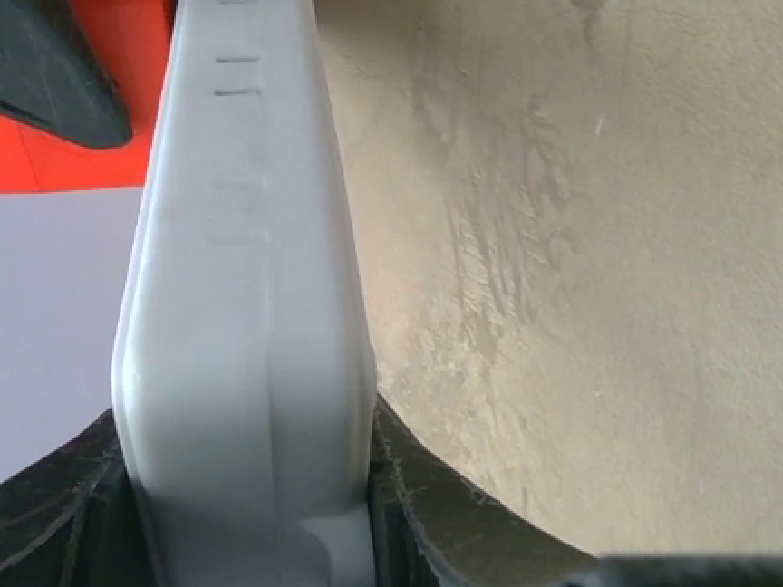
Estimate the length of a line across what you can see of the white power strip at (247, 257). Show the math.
Physical span: about 2.9 cm
Opposite edges: (133, 264), (353, 251)
Apparent span = sqrt((353 - 133)^2 + (264 - 251)^2) = 220 px
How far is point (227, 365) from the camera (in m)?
0.09
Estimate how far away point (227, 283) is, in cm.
9.7
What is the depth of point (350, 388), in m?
0.09
